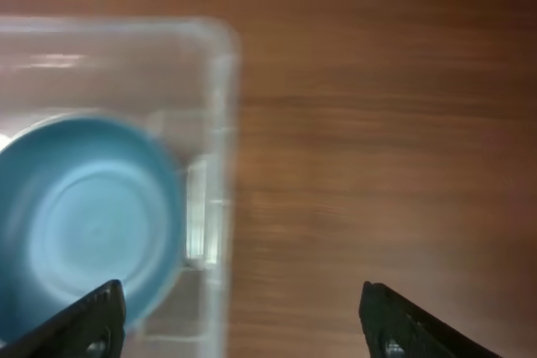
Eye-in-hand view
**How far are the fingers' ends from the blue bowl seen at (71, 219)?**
29.1 cm.

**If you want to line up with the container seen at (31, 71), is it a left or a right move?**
Left.

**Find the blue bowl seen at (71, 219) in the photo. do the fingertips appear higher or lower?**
Lower.

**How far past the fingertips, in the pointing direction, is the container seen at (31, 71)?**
29.0 cm.

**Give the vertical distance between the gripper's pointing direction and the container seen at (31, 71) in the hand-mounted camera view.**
3.3 cm up.

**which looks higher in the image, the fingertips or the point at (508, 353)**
The fingertips.

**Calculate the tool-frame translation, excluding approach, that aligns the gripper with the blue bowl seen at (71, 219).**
18.2 cm left, then 10.1 cm down.

